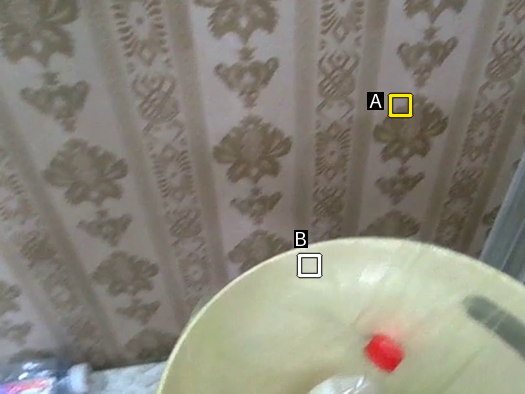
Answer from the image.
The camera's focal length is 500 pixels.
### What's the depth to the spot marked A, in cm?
43.0

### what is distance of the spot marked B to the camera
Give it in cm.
35.3

